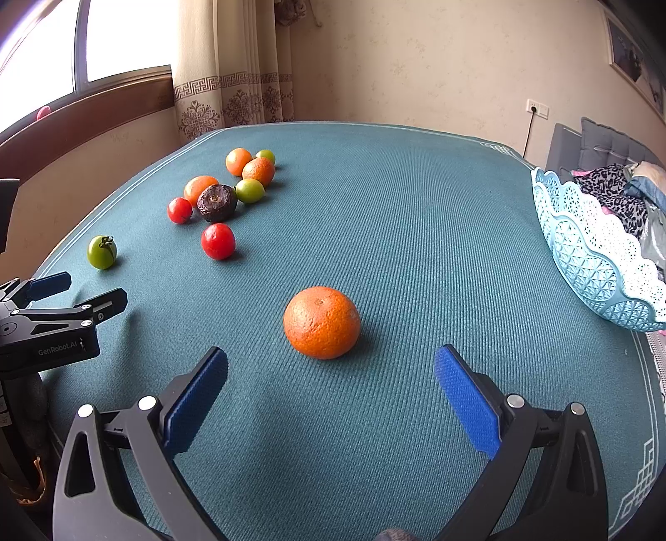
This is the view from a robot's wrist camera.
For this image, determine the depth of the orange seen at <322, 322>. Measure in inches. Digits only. 4.7
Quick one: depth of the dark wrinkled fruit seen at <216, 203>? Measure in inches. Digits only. 8.9
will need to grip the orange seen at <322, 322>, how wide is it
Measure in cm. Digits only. 3.9
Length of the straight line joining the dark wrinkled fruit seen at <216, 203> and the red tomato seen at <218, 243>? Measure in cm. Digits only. 6.8
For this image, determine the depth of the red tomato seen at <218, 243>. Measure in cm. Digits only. 18.4
